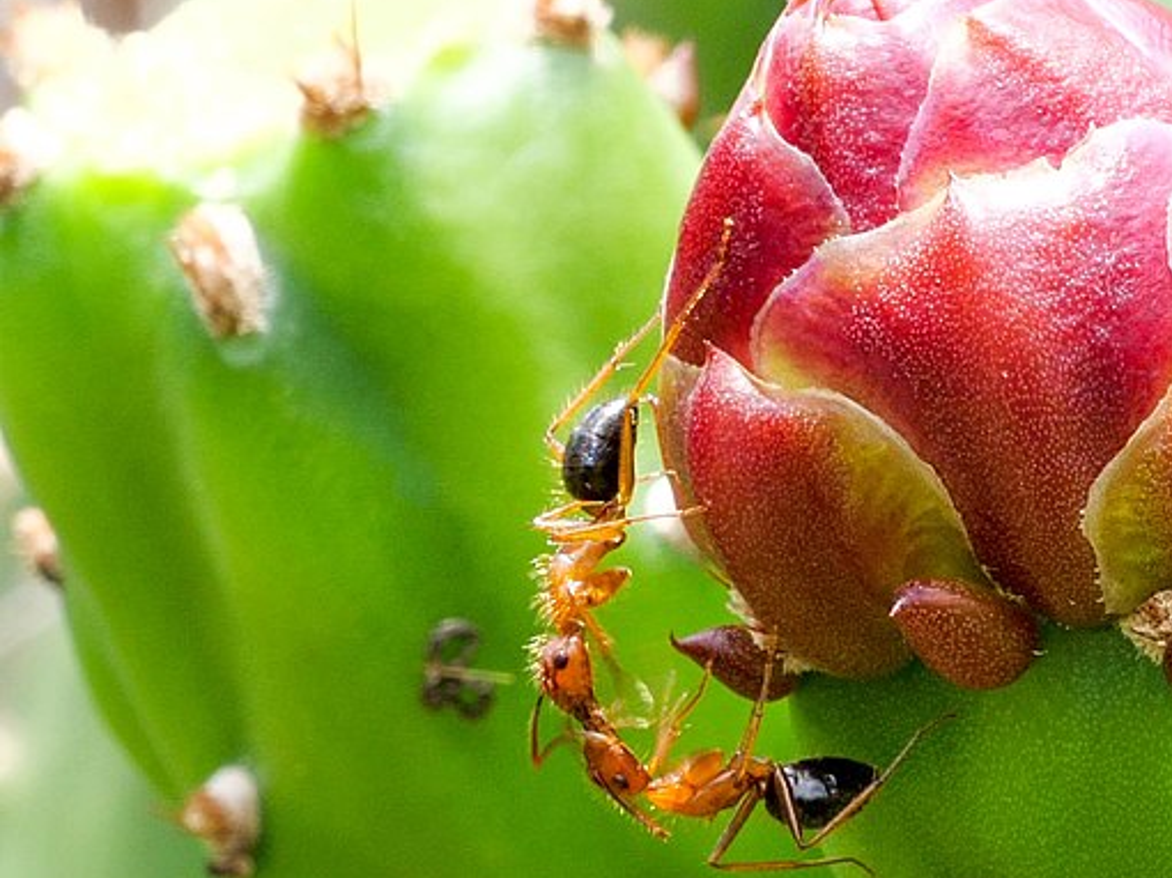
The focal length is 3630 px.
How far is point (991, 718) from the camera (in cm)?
7.6
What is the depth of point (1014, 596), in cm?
7.6
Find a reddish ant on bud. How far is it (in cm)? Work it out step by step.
Pixel: (589, 568)
Edge pixels: (594, 780), (722, 228)
Size in pixels = √((722 - 594)² + (780 - 228)²) = 567 px
Real size ≈ 1.4 cm
Depth = focal length · real size / size in pixels = 3630 · 1.4 / 567 = 9.0 cm
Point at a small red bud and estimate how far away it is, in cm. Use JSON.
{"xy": [966, 633], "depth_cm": 7.5}
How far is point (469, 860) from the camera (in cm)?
9.5
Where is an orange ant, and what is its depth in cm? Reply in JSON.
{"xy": [718, 775], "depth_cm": 9.0}
